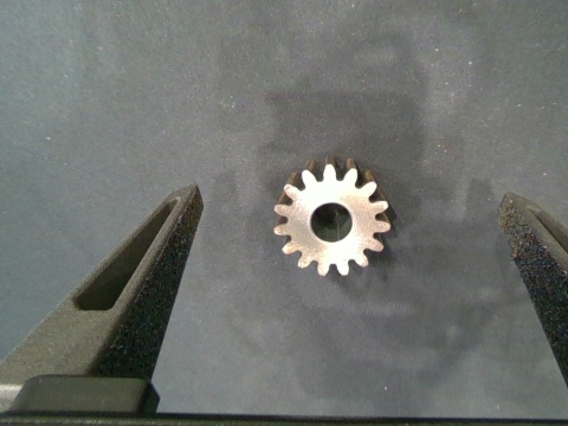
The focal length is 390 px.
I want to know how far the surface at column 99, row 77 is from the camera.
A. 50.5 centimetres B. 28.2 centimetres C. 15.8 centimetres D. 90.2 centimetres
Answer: C.
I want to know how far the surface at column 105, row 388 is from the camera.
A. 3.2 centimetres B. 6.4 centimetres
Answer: B.
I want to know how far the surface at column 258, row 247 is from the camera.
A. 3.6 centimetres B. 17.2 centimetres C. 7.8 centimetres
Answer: B.
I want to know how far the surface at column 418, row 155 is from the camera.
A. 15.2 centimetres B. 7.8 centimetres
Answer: A.
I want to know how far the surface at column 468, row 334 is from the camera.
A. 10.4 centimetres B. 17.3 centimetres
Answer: B.
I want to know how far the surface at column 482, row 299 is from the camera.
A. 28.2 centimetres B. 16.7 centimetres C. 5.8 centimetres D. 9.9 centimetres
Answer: B.
